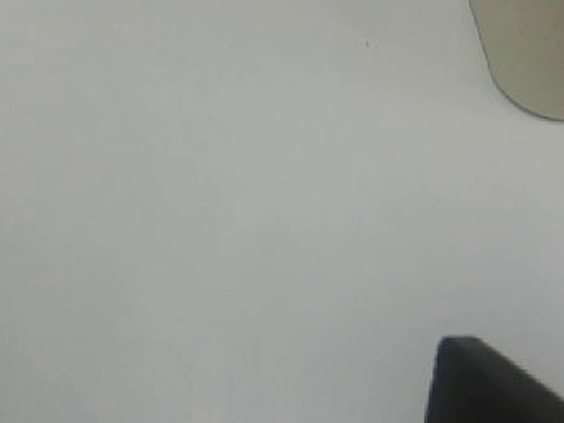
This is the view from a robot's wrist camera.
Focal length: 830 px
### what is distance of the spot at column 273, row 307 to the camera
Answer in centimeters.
Close to 36.3 centimeters.

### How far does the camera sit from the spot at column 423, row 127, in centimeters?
Depth: 42.9 centimeters.

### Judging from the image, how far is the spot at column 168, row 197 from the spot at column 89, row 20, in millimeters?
118 millimeters or so.

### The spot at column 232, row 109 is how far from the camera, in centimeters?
Close to 41.6 centimeters.

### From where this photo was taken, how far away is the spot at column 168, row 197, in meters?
Somewhere near 0.384 meters.

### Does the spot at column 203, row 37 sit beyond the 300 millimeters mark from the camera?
Yep.

